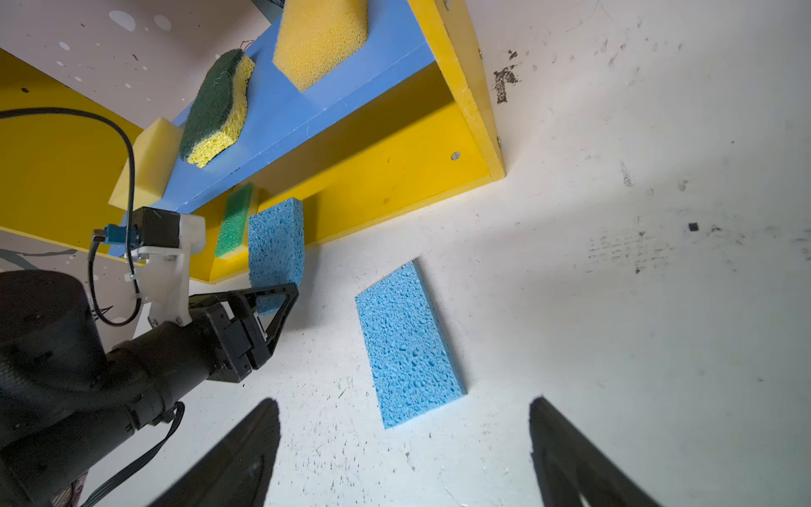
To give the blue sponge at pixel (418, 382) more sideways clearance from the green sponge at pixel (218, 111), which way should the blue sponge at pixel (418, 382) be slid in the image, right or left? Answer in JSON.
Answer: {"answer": "right"}
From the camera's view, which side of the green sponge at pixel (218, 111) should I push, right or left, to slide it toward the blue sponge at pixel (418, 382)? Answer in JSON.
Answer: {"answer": "left"}
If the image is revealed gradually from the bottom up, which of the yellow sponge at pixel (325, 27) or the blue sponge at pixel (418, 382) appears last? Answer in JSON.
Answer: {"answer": "the yellow sponge"}
